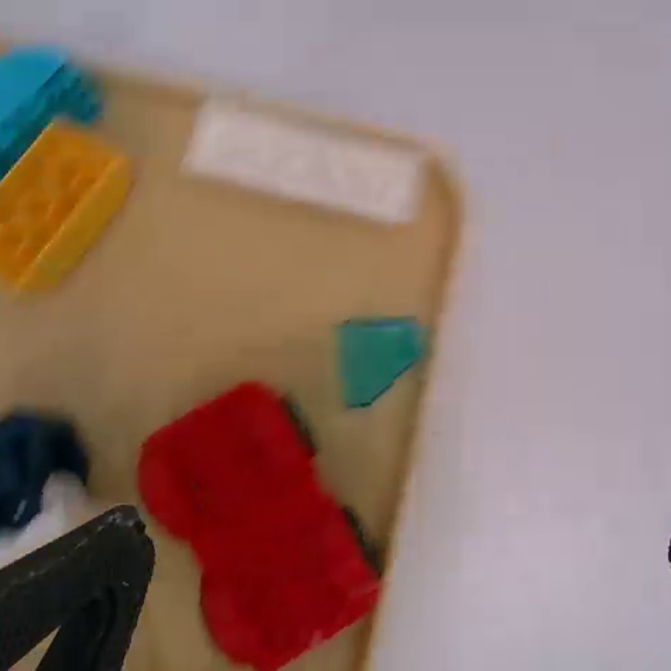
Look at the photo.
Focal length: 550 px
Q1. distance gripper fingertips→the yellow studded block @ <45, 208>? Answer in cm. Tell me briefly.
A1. The gap is 20 cm.

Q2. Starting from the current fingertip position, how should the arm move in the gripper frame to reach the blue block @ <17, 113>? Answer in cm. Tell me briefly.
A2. I'd say 15 cm to the left, 6 cm up and 16 cm forward.

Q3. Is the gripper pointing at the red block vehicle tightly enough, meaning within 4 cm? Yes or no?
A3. no

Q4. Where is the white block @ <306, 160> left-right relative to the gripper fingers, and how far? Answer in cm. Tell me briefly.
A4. Looks like 4 cm to the left.

